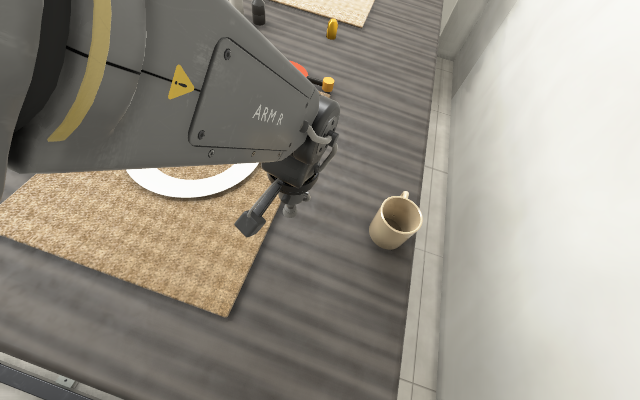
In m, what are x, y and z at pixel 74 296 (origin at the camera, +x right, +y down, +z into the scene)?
(-0.394, 0.155, 0.425)

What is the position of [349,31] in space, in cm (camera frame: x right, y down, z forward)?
(10.9, -62.3, 97.9)

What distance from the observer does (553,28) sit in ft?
3.662

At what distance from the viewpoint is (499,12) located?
69.20 inches

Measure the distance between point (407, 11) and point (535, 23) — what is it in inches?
26.53

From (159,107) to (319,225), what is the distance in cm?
47.3

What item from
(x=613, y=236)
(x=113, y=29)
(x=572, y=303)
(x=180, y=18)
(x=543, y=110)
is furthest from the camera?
(x=543, y=110)

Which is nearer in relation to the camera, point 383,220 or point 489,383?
point 383,220

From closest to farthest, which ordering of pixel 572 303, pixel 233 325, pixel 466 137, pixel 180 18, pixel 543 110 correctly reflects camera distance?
pixel 180 18, pixel 233 325, pixel 572 303, pixel 543 110, pixel 466 137

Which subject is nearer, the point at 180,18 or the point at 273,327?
the point at 180,18

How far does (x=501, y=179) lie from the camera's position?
112.3 cm

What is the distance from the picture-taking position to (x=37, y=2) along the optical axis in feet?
0.149

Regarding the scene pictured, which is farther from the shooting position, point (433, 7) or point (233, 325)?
point (433, 7)

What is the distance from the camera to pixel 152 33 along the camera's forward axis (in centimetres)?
7.3

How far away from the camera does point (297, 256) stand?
50.9 centimetres

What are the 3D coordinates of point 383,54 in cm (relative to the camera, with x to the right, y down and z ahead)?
(22.2, -51.0, 92.8)

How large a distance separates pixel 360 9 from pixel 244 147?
1.184 meters

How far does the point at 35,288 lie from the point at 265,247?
14.33 inches

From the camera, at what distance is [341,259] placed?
1.699 ft

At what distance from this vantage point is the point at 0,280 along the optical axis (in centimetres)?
42.3

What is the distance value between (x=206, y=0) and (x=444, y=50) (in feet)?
9.534

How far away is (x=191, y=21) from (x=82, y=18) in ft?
0.119

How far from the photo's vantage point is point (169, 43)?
0.079 m
